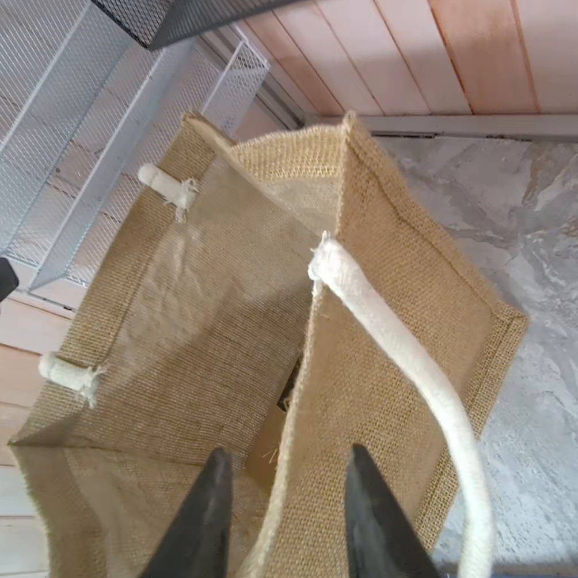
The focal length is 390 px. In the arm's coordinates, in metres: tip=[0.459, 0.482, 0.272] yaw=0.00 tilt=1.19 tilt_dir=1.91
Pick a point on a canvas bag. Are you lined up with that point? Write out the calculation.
Canvas bag: pixel (204, 323)
Going straight down, the gripper lands at: (534, 511)
Gap right in the picture ≈ -0.160 m
Gap up in the picture ≈ 0.111 m
Picture right, in the arm's axes = (cos(yaw), sin(yaw)) = (cos(0.00), sin(0.00)) = (1.000, 0.000)
Picture up, in the arm's axes = (-sin(yaw), cos(yaw)) = (0.000, 1.000)
Move = gap right × picture right + gap up × picture up = -0.160 × (1.000, 0.000) + 0.111 × (0.000, 1.000) = (-0.160, 0.111) m
Goal = tip + move = (0.459, 0.482) + (-0.160, 0.111) = (0.299, 0.593) m
Distance to move = √((-0.160)² + 0.111²) = 0.195 m
Lined up (within 0.02 m)? 0.195 ≥ 0.02, so no
